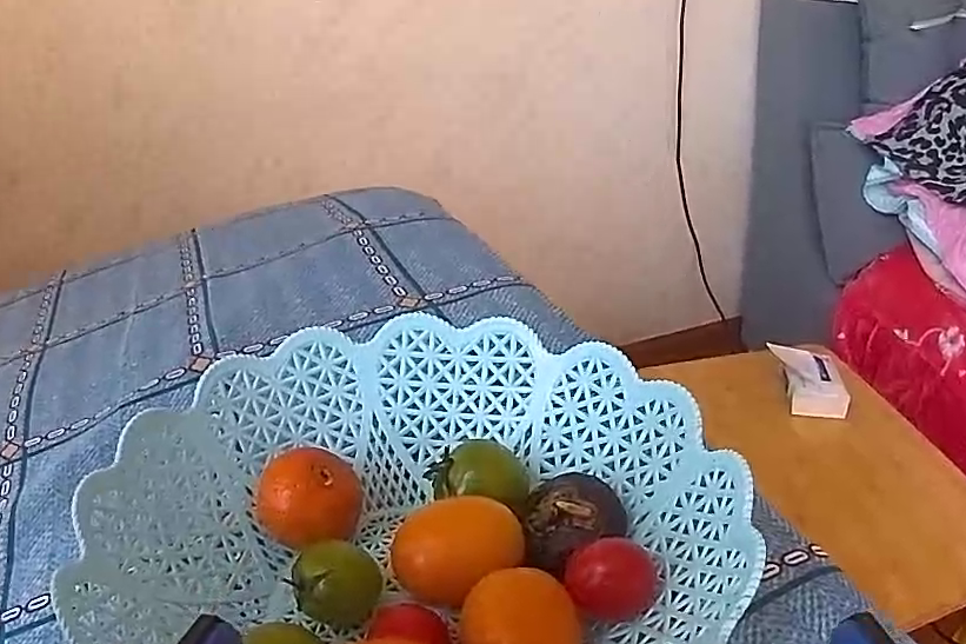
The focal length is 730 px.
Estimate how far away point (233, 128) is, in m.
1.056
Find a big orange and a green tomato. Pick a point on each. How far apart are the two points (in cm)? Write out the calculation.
Big orange: pixel (448, 544), depth ≈ 22.8 cm
Green tomato: pixel (337, 582), depth ≈ 21.8 cm
Offset in the image plane ≈ 3.6 cm
Depth offset = 22.8 - 21.8 = 1.0 cm
Distance = sqrt(offset in the image plane^2 + depth offset^2) = sqrt(3.6^2 + 1.0^2) = 3.7 cm
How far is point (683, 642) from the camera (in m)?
0.194
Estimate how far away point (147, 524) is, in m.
0.220
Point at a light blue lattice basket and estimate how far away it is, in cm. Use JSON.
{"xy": [173, 544], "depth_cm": 22.7}
